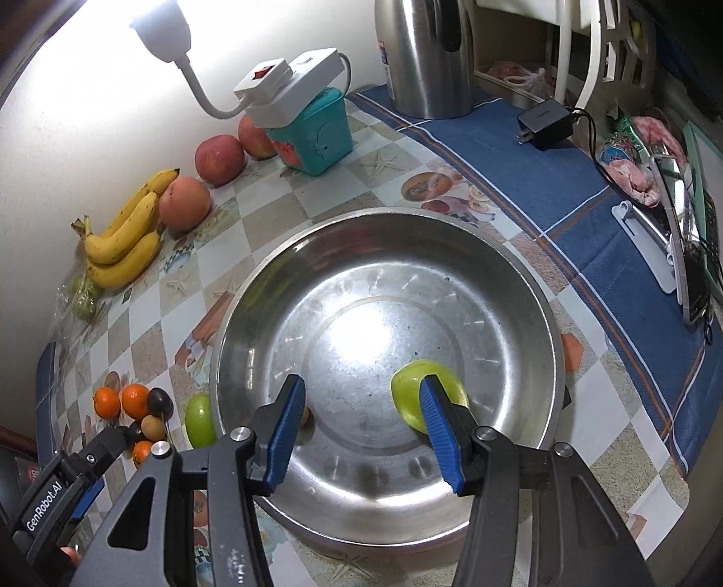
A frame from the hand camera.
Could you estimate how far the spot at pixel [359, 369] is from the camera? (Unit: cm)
19.0 cm
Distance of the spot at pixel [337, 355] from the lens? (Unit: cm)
19.8 cm
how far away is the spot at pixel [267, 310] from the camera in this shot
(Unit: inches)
8.3 in
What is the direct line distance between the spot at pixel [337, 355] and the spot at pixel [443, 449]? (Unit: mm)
132 mm
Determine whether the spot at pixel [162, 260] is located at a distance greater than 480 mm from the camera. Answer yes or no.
no
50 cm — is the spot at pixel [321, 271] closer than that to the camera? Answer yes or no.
yes
